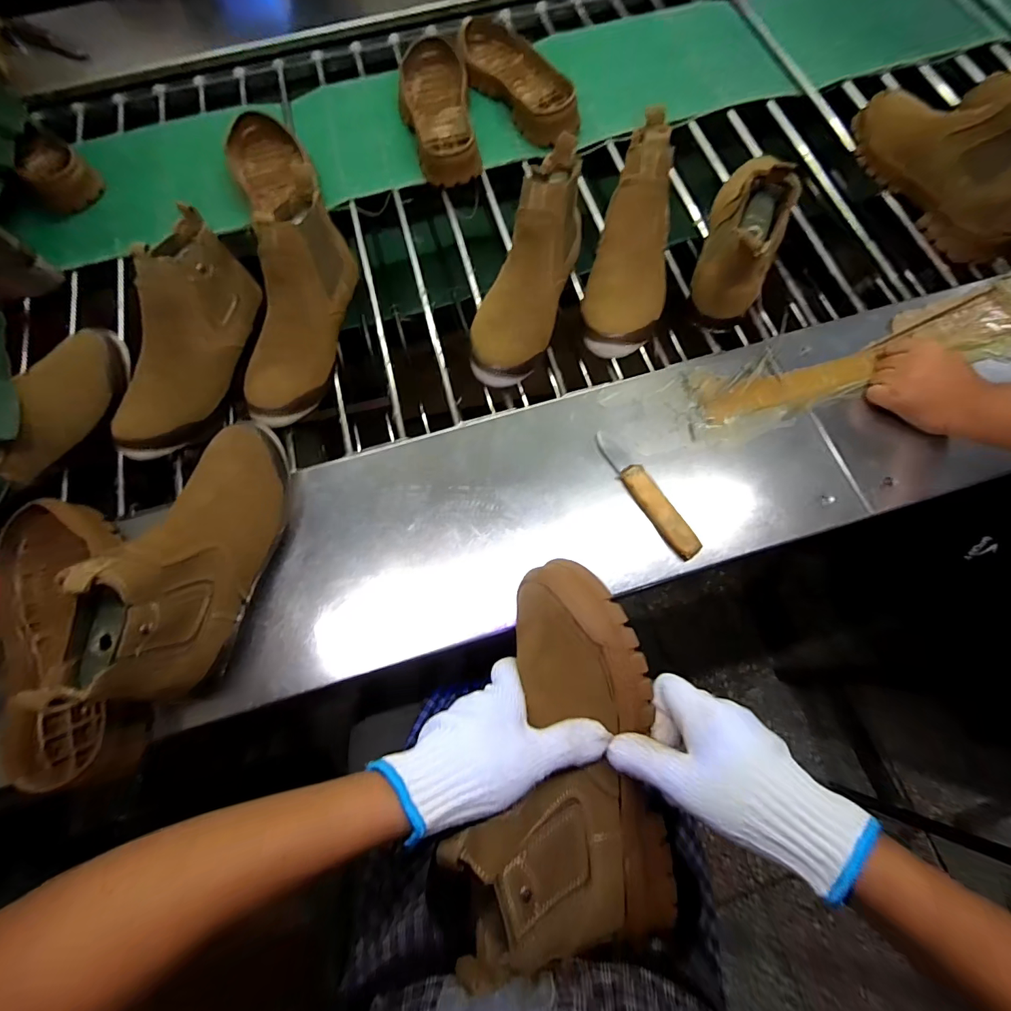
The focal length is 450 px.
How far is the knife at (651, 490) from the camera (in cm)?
48.3
